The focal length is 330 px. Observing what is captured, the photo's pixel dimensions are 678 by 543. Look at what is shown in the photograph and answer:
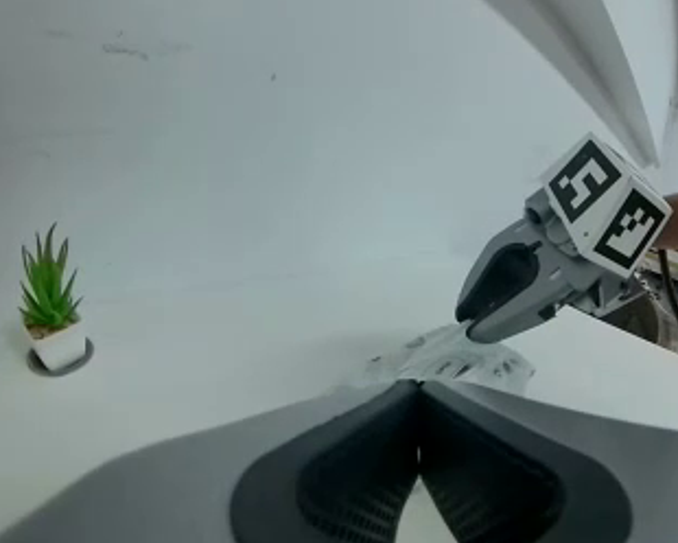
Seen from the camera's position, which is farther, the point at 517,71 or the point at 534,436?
the point at 517,71

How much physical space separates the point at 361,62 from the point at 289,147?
6.85 inches

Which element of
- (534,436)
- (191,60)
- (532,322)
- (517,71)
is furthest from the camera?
(517,71)

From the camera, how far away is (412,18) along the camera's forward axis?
446mm

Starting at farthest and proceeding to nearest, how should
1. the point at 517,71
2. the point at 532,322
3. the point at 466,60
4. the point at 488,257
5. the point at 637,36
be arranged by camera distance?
the point at 637,36 → the point at 517,71 → the point at 466,60 → the point at 488,257 → the point at 532,322

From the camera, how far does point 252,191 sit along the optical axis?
1.451ft

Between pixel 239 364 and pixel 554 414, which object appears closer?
pixel 554 414

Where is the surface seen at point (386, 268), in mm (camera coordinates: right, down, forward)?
(85, -5, 607)

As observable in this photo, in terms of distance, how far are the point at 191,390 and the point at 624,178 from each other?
38.0cm

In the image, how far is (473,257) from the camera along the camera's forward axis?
854 mm

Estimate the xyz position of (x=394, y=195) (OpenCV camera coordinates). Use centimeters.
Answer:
(10.1, -14.0, 59.4)

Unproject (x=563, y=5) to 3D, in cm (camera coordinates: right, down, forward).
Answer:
(59.1, -73.5, 59.3)

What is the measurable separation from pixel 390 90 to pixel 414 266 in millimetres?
332

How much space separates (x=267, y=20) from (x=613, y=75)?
142.9 cm

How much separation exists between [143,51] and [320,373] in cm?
38.7

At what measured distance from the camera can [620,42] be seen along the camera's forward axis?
0.646m

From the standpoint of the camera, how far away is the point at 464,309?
0.295 meters

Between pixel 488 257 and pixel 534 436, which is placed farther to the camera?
pixel 488 257

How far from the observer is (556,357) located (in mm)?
388

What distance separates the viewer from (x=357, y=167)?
1.709 feet

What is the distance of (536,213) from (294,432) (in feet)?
0.816

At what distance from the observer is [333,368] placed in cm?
34.5

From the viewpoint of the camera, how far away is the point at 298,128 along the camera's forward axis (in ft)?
1.435
